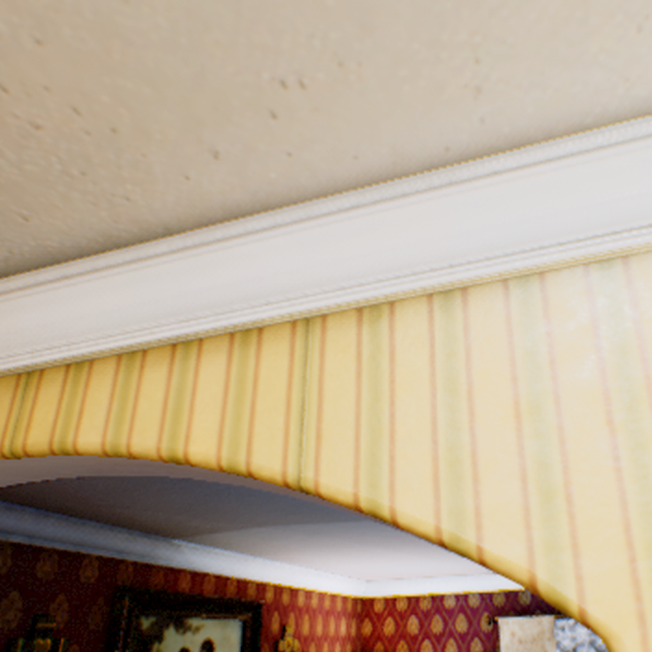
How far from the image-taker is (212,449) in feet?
4.34

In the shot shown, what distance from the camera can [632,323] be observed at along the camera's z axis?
1.02 metres

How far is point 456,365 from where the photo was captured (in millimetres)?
1148

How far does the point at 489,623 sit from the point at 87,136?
807 cm

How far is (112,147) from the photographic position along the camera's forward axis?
1275 mm

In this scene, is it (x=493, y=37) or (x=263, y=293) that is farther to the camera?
(x=263, y=293)

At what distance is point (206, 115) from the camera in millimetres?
1183

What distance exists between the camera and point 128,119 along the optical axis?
47.6 inches

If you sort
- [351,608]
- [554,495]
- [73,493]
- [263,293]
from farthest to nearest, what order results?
[351,608]
[73,493]
[263,293]
[554,495]

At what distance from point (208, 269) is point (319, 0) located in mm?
676

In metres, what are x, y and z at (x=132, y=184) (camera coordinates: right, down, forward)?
(-0.39, -0.28, 1.36)

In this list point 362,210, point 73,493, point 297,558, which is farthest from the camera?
point 297,558

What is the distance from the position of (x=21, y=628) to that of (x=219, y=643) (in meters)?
2.10

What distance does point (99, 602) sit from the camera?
4.60 metres

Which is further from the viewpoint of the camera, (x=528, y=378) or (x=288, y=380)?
(x=288, y=380)

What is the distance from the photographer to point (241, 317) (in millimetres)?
1408

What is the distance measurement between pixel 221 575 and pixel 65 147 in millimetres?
5409

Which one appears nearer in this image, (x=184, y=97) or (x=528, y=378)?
(x=528, y=378)

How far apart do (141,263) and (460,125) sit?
0.83 meters

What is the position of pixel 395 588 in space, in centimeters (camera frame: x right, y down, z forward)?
(103, 388, 833)

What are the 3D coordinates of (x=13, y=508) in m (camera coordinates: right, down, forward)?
(-1.95, 1.20, 4.08)

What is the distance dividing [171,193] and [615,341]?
0.97 meters

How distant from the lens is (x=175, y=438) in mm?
1383
